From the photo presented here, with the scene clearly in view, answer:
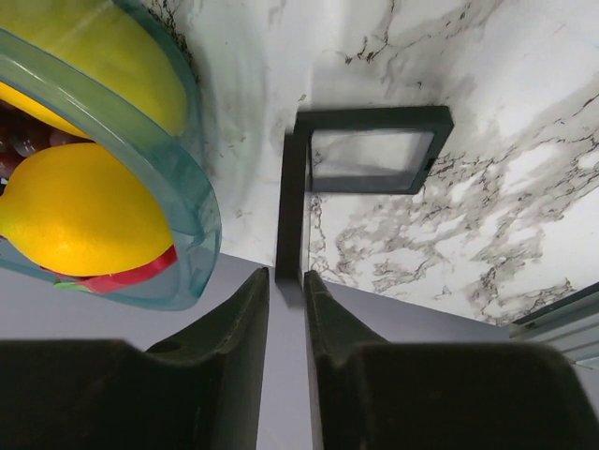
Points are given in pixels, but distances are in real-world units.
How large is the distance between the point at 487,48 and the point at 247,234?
0.238 metres

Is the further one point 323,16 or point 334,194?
point 334,194

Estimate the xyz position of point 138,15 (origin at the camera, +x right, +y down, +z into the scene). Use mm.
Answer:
(-74, -96, 163)

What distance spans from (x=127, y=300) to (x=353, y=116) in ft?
0.753

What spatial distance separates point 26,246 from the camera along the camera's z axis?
152 millimetres

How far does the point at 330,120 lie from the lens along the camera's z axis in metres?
0.186

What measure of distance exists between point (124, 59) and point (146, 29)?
25mm

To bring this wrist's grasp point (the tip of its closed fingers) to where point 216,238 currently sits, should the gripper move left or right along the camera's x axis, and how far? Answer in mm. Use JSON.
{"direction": "left", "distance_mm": 40}

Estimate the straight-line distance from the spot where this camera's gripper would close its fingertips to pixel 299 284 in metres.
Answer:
0.006

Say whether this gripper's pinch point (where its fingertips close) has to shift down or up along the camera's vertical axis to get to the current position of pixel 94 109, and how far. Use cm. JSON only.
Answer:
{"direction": "up", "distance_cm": 5.6}

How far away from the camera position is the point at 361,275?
350mm

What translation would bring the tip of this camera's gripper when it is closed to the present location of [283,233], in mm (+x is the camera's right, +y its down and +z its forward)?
(-2, -17, 4)

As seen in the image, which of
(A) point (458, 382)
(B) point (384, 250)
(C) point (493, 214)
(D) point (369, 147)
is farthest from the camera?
(B) point (384, 250)

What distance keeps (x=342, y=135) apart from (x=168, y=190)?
106mm

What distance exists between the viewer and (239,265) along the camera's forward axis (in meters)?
0.401

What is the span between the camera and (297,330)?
0.375 m

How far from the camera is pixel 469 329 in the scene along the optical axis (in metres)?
0.404

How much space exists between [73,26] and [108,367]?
15.3 cm

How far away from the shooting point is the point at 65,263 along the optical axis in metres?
0.158

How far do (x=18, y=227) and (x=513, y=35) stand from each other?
0.212m

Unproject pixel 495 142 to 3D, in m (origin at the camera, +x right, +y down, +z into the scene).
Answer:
(0.100, -0.045, 0.187)

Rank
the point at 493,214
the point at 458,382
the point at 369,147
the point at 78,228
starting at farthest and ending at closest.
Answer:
the point at 493,214
the point at 369,147
the point at 78,228
the point at 458,382

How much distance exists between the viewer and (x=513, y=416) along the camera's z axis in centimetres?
3.0

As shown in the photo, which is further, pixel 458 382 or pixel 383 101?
pixel 383 101

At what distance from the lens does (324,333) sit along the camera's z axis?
8.2cm

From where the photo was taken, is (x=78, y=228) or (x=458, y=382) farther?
(x=78, y=228)

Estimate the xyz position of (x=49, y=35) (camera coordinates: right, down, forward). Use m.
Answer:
(-0.091, -0.069, 0.130)
